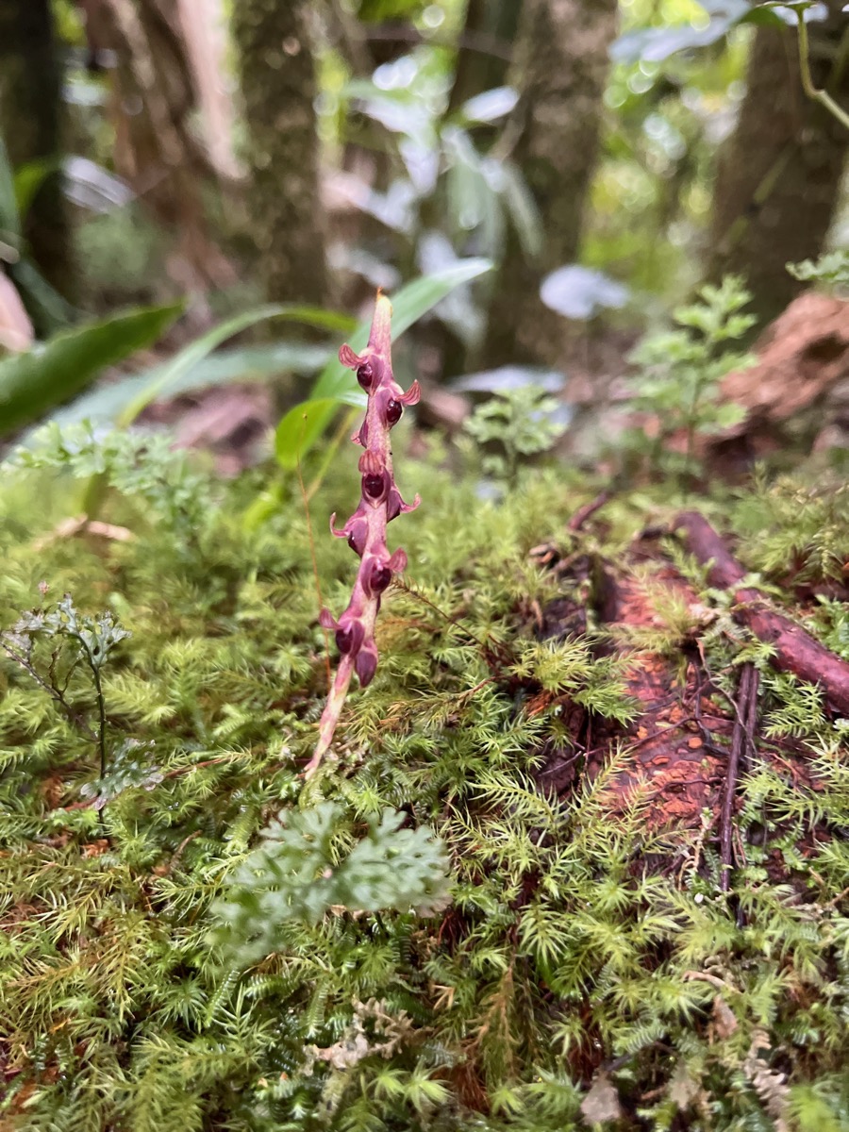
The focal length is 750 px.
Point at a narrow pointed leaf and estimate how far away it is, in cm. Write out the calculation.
Pixel: (345, 379)
Edges: (277, 458), (463, 259)
Size in pixels = √((463 - 277)² + (458 - 259)²) = 272 px
Physical size ≈ 5.7 cm
Distance = focal length × physical size / size in pixels = 750 × 5.7 / 272 = 15.7 cm
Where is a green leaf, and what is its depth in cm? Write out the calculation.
Pixel: (197, 378)
Edges: (23, 441), (326, 346)
Size in pixels = √((326 - 23)² + (441 - 346)²) = 318 px
Physical size ≈ 8.4 cm
Distance = focal length × physical size / size in pixels = 750 × 8.4 / 318 = 19.8 cm
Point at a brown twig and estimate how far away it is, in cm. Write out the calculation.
Pixel: (735, 764)
Edges: (724, 890), (751, 664)
Size in pixels = √((751 - 724)² + (890 - 664)²) = 228 px
Physical size ≈ 3.5 cm
Distance = focal length × physical size / size in pixels = 750 × 3.5 / 228 = 11.5 cm
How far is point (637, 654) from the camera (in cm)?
12.7
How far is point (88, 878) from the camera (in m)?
0.108
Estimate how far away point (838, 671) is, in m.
0.115
